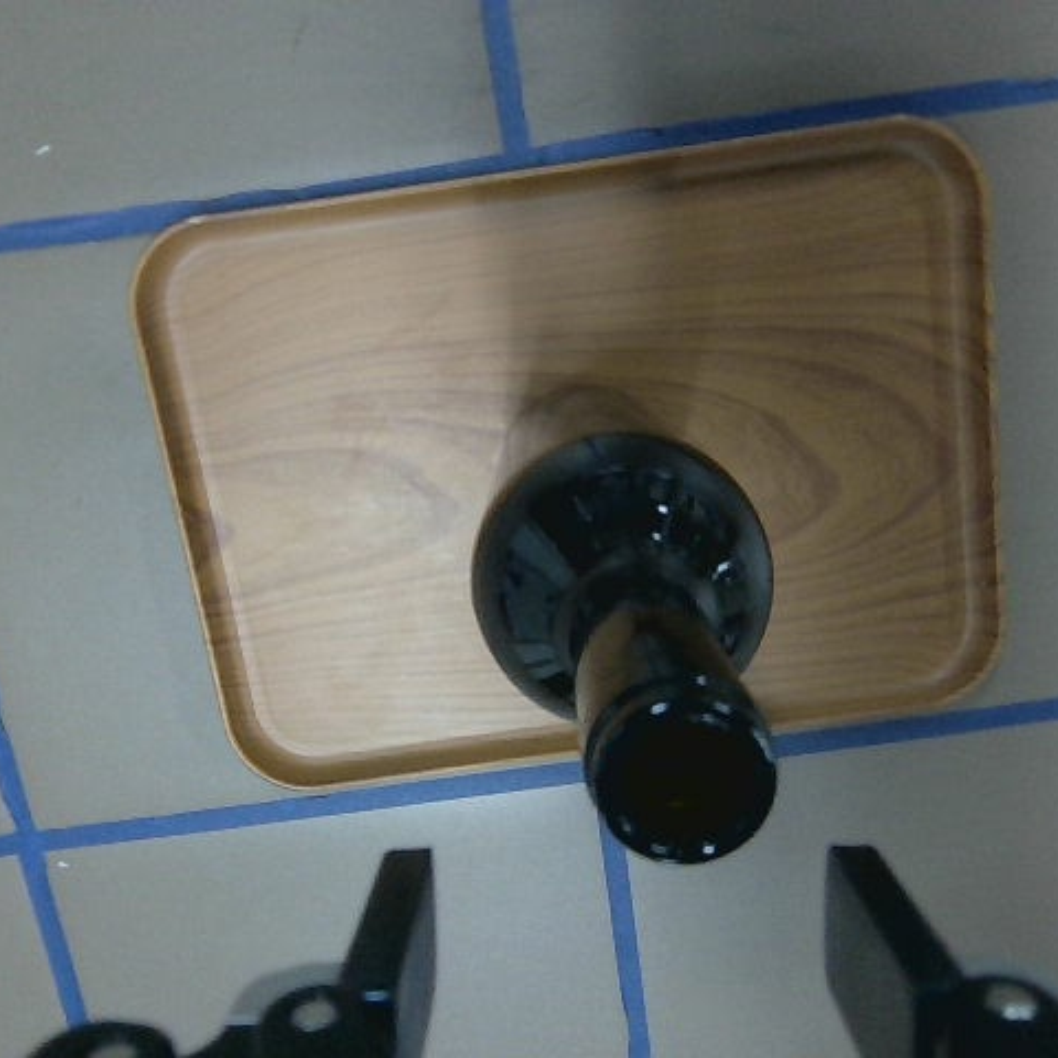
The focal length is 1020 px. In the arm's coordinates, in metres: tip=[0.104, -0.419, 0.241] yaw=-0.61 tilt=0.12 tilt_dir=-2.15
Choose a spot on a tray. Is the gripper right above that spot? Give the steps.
Tray: pixel (779, 292)
Going straight down, the gripper lands at: (577, 538)
Error right in the image ≈ 0.075 m
Error up in the image ≈ 0.093 m
Image right, in the arm's axes = (cos(yaw), sin(yaw)) = (cos(-0.61), sin(-0.61)) = (0.820, -0.573)
Image up, in the arm's axes = (-sin(yaw), cos(yaw)) = (0.573, 0.820)
Move = error right × image right + error up × image up = 0.075 × (0.820, -0.573) + 0.093 × (0.573, 0.820) = (0.115, 0.033) m
New position = tip + move = (0.104, -0.419) + (0.115, 0.033) = (0.219, -0.386) m
Length of the move = √(0.115² + 0.033²) = 0.120 m
Lined up (within 0.02 m)? 0.120 ≥ 0.02, so no
